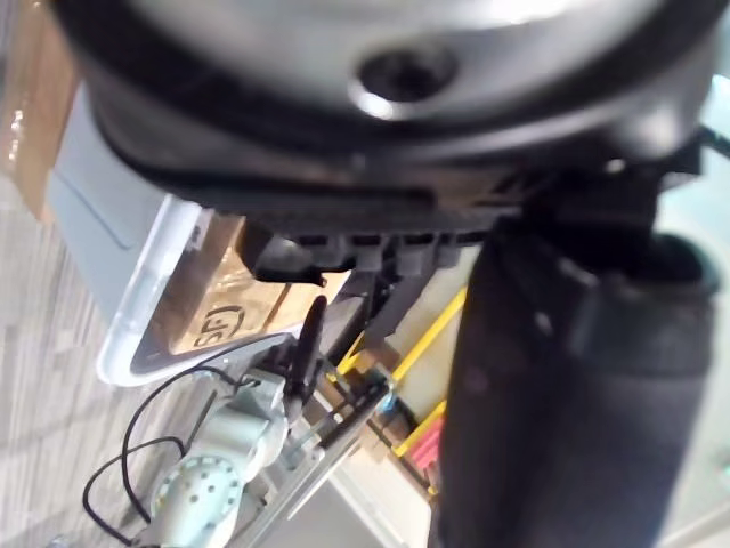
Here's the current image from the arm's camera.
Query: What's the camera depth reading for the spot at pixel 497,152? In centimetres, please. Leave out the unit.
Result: 4.7
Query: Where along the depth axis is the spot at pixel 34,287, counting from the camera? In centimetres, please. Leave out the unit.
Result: 86.5
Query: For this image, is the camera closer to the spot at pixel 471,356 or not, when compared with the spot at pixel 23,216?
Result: yes
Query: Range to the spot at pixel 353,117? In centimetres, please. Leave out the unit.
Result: 4.5
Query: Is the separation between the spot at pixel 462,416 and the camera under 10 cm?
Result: yes
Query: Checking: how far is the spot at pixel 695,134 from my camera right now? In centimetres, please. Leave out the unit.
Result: 4.5
